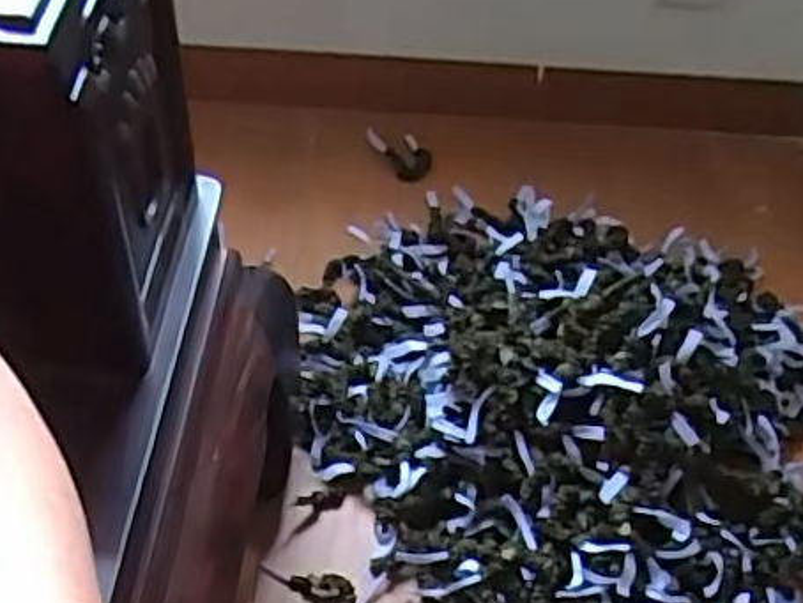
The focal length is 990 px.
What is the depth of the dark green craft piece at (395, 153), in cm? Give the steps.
Opposite edges: (368, 130), (427, 175)
Physical size ≈ 11.0 cm
Size in pixels = √((427 − 368)² + (175 − 130)²) = 74 px
Distance = focal length × physical size / size in pixels = 990 × 11.0 / 74 = 147.2 cm
